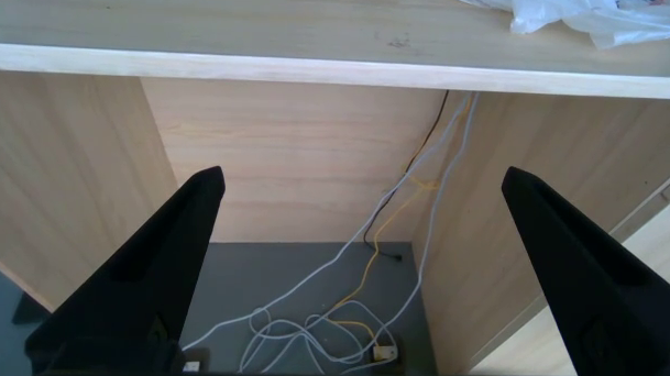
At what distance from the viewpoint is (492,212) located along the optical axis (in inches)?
30.41

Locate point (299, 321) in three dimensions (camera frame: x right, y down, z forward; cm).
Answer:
(-10.1, 40.0, 109.9)

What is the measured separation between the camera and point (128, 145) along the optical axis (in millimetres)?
763

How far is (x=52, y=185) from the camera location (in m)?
0.552

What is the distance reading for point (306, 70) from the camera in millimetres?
259

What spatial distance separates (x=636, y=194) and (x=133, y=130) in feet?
2.840

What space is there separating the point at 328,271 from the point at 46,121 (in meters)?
0.858

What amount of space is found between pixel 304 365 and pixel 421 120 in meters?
0.735

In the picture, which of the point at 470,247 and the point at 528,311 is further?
the point at 470,247

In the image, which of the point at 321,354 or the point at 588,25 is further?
the point at 321,354

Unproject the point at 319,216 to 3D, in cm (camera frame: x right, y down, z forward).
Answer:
(-4.5, 9.2, 116.9)

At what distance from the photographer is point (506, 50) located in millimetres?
292

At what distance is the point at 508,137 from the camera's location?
28.21 inches

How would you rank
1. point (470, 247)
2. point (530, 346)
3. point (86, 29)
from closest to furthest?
point (86, 29), point (530, 346), point (470, 247)

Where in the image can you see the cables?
[352, 318]

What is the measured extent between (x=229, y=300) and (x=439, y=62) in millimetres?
1046

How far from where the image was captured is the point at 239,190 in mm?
1068

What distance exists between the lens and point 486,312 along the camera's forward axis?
786 mm
